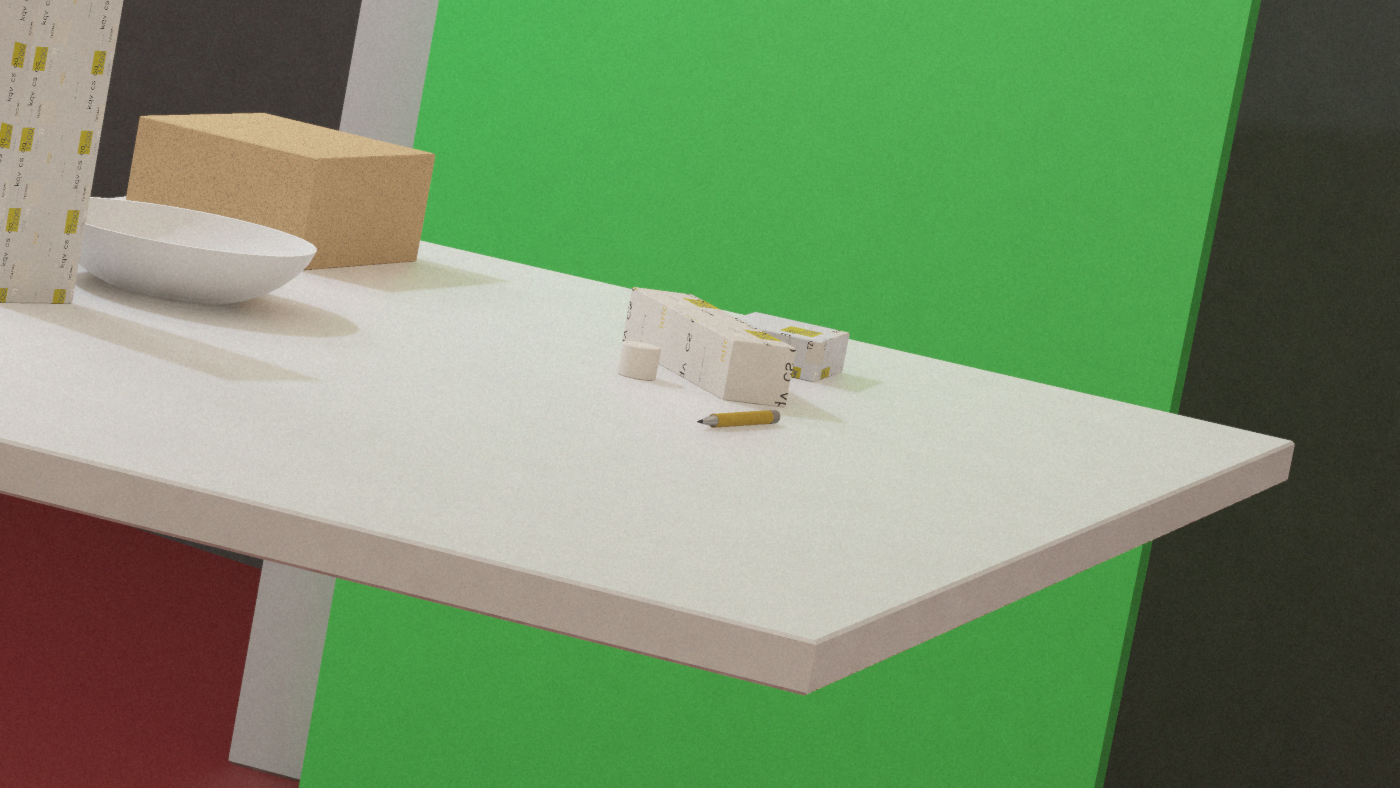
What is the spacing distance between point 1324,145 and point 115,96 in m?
1.71

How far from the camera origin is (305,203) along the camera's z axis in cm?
378.2

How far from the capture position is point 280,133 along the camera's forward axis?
12.748 feet

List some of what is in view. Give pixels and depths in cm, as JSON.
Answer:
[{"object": "bowl", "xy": [187, 253], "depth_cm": 348.4}, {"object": "box", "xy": [289, 182], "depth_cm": 378.6}]

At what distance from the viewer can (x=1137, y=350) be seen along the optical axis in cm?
521.5

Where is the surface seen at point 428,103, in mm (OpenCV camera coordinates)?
(-275, -294, 5431)

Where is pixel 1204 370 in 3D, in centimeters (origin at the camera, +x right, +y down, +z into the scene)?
(55.9, -2.6, 593.5)

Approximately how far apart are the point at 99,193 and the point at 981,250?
1.88m

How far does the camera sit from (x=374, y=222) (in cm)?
387.7

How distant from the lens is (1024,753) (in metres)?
5.29

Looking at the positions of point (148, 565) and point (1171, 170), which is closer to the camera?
point (1171, 170)

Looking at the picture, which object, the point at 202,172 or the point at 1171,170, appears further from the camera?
the point at 1171,170

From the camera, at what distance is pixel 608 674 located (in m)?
5.42

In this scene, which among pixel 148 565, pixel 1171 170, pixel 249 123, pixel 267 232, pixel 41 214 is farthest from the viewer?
pixel 148 565

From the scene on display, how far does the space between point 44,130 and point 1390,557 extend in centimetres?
271.0

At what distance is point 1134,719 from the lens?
599.3 cm

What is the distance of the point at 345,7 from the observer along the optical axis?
21.618ft

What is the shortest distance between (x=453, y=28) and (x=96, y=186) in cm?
149.7
